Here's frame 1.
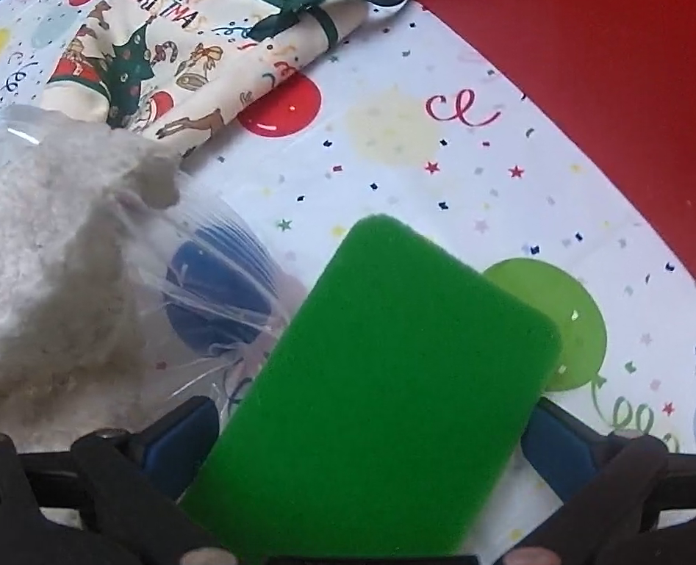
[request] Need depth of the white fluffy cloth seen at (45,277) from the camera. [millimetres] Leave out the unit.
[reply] 98
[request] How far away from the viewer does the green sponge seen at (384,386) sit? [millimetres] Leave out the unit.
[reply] 132
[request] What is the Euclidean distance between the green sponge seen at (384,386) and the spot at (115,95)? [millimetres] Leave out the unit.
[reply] 190
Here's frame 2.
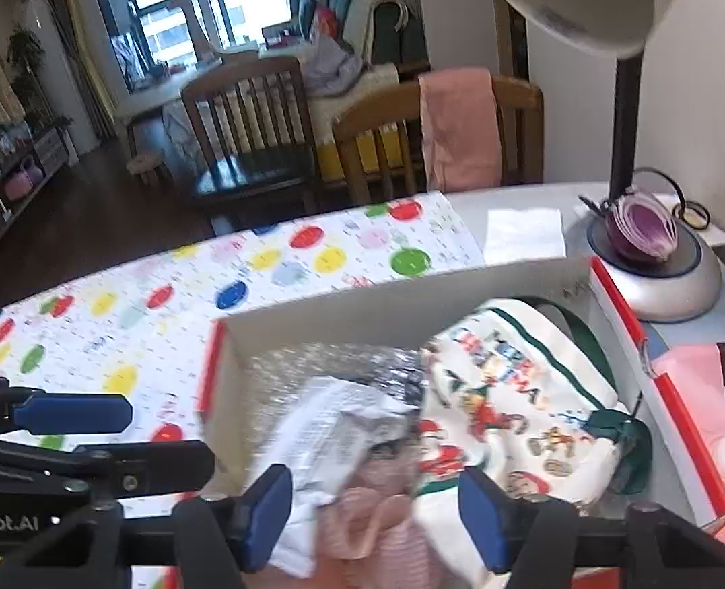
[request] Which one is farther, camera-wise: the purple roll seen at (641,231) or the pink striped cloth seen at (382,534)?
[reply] purple roll
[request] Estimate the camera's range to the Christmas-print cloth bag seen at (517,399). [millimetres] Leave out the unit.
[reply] 249
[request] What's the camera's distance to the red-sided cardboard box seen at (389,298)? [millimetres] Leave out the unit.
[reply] 343
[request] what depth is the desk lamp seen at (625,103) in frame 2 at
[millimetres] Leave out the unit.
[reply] 397
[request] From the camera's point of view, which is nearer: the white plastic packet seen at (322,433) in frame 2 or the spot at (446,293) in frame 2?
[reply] white plastic packet seen at (322,433) in frame 2
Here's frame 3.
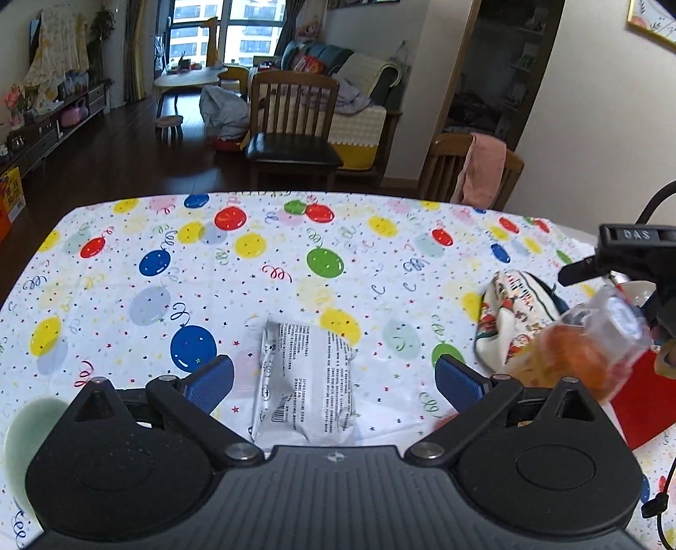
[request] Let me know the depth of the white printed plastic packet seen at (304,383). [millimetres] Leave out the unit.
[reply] 214
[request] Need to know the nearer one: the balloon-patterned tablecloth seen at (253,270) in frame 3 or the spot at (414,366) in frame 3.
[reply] spot at (414,366) in frame 3
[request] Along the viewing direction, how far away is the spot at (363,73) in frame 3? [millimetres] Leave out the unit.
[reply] 1686
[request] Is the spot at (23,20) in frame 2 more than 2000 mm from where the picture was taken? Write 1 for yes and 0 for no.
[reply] 1
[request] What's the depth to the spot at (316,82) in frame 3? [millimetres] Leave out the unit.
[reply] 1350
